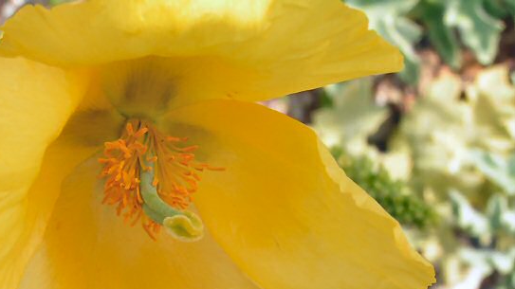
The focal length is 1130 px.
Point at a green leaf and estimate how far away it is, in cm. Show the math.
Location: (386, 189)
Edges: (333, 149), (430, 225)
Span in the image = sqrt((430 - 333)^2 + (225 - 149)^2) = 123 px
True span: about 2.2 cm
Distance from the camera = focal length * true span / span in the image = 1130 * 2.2 / 123 = 20.2 cm
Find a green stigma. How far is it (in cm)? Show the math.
Location: (168, 212)
Edges: (140, 171), (195, 240)
Span in the image = sqrt((195 - 140)^2 + (240 - 171)^2) = 88 px
True span: about 1.1 cm
Distance from the camera = focal length * true span / span in the image = 1130 * 1.1 / 88 = 14.1 cm
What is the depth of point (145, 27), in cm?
13.3
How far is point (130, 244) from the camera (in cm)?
16.6
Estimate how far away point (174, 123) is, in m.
0.164
